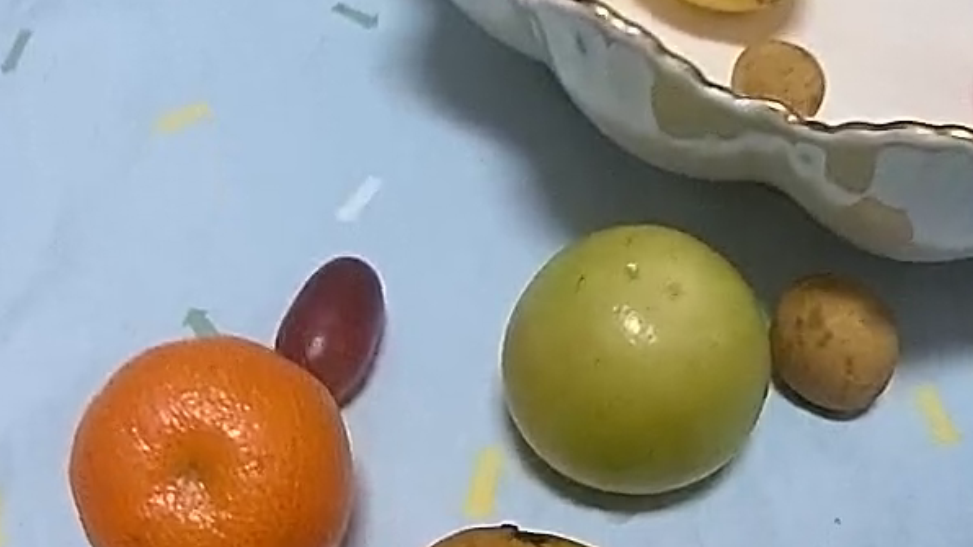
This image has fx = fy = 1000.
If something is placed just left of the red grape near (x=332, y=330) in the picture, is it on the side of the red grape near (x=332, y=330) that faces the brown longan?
no

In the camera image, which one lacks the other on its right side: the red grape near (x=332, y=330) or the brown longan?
the brown longan

